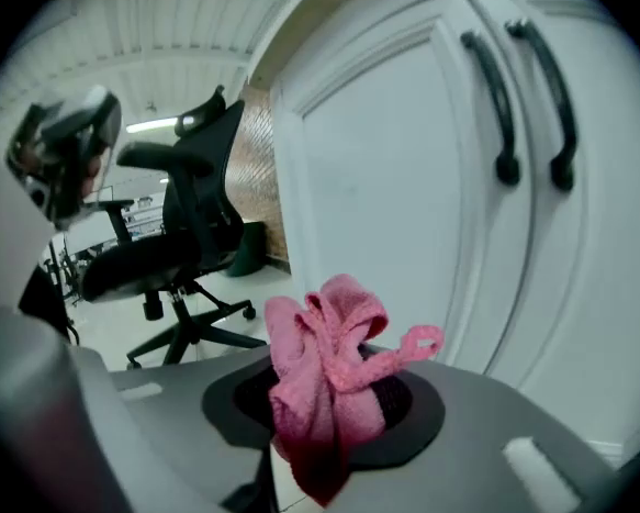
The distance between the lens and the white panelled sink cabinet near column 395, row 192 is 5.6 in.
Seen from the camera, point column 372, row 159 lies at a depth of 5.9 in.
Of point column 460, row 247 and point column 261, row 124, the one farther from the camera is point column 261, row 124.
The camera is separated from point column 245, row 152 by 73.3 in.
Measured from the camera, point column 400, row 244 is 6.0 in away.
